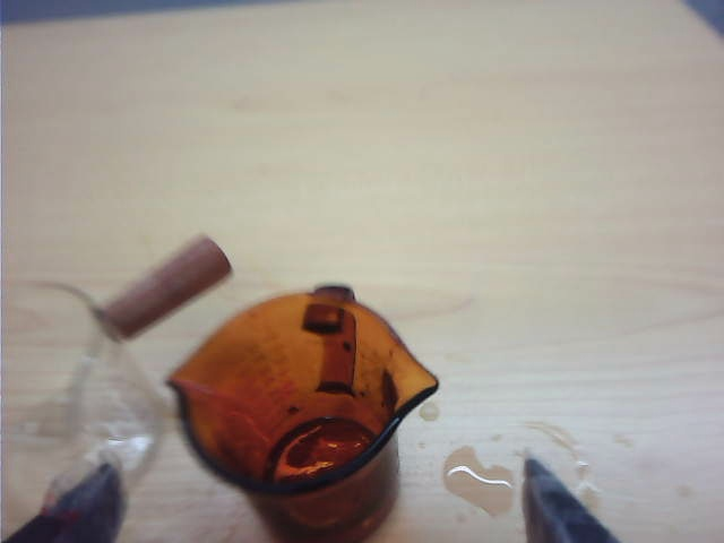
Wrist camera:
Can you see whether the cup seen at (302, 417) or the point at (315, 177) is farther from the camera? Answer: The point at (315, 177) is the more distant one.
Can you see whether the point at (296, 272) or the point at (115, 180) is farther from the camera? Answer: The point at (115, 180) is the more distant one.
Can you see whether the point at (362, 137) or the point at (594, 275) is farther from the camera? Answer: The point at (362, 137) is the more distant one.
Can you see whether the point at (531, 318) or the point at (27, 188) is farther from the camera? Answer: The point at (27, 188) is the more distant one.
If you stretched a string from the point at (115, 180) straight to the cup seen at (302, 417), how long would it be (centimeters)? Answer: Around 20.2 centimeters, point to point.
